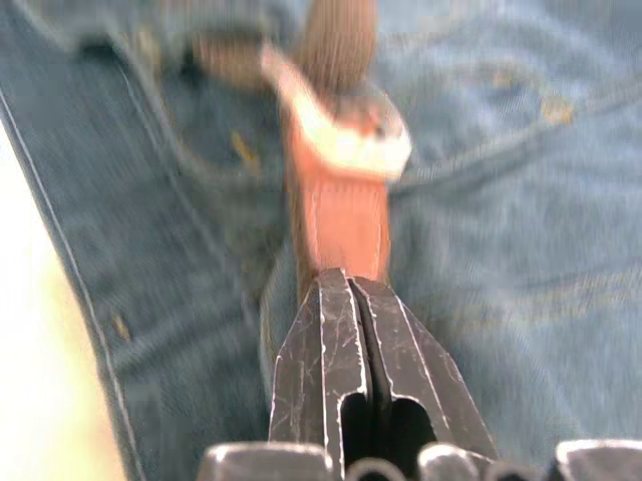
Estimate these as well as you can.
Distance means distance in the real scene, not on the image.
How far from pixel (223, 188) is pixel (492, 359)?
10.5 cm

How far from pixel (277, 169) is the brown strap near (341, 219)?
3.8 cm

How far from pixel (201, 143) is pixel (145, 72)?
3.8 cm

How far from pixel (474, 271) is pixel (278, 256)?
7.0 cm

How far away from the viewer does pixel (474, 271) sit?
14.0 cm

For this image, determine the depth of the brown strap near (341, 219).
11.2 cm

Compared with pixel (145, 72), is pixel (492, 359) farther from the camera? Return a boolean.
false

